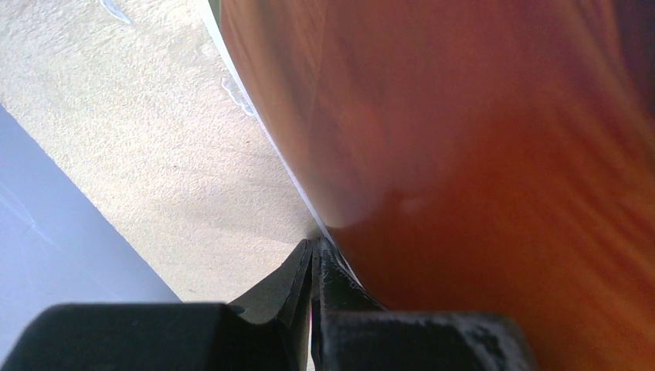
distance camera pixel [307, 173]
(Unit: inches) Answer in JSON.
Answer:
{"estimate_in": 5.0}
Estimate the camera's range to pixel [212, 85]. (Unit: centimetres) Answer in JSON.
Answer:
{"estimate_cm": 10.9}
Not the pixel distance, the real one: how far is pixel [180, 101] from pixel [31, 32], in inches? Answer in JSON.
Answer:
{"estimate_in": 2.0}
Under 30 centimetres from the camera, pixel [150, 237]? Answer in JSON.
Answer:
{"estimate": true}
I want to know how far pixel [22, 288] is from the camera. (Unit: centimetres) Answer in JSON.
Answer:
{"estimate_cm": 17.9}
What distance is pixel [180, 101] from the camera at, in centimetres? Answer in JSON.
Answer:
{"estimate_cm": 11.5}
